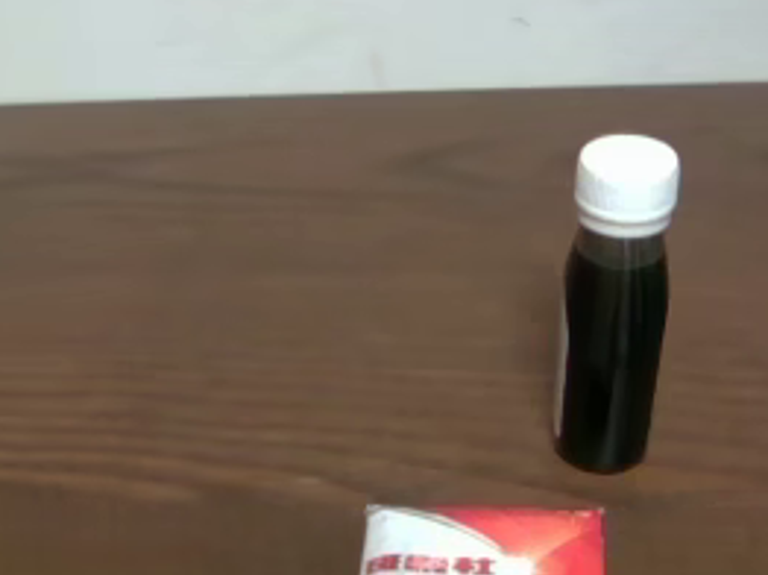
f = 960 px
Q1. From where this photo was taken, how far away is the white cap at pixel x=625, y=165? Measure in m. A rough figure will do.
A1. around 0.27m

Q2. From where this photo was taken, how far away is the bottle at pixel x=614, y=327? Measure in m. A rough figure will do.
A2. around 0.30m

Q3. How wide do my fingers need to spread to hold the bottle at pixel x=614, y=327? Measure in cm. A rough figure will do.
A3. around 3cm

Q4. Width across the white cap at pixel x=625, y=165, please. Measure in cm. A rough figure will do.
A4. around 3cm

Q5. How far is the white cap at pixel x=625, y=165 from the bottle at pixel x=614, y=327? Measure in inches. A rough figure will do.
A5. around 2in

